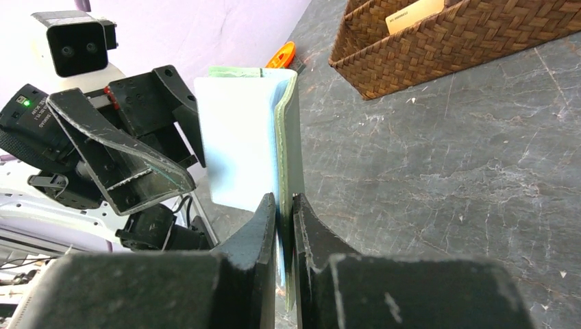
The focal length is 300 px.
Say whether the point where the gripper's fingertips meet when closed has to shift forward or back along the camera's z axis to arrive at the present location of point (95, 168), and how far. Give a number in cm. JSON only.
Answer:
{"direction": "forward", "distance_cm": 6.7}

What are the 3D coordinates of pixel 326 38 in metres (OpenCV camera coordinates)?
(0.078, -0.264, 0.612)

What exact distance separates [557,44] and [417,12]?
6.05 inches

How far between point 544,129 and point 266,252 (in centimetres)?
26.4

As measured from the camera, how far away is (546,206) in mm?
209

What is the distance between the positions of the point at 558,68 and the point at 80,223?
0.632 metres

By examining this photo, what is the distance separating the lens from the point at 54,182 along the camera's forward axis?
0.324 m

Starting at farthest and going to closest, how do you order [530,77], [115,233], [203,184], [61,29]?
[203,184]
[115,233]
[530,77]
[61,29]

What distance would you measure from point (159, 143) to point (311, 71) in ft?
1.318

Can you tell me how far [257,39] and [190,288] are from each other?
0.876 metres

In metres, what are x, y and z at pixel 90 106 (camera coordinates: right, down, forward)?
(-0.142, -0.042, 0.209)

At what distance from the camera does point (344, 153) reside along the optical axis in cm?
39.9

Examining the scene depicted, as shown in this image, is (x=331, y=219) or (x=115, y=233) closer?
(x=331, y=219)

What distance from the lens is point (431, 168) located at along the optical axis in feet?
0.954

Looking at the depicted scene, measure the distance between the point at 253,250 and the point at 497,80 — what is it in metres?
0.309

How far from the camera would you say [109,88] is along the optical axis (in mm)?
241

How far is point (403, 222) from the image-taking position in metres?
0.287

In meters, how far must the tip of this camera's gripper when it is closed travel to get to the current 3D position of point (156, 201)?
0.116

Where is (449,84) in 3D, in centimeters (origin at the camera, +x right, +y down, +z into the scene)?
(17.5, -8.8, 32.2)

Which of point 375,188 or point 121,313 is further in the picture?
point 375,188

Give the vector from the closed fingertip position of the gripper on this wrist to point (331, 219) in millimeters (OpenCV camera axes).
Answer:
(53, 49, 212)

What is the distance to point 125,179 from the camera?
8.82 inches

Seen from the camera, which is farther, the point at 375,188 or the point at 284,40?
the point at 284,40

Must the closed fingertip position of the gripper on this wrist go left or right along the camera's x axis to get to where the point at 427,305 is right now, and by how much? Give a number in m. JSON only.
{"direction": "right", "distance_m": 0.016}

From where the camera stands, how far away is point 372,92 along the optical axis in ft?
1.287

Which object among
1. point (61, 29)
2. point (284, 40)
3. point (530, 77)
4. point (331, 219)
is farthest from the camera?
point (284, 40)

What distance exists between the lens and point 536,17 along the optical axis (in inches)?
9.64
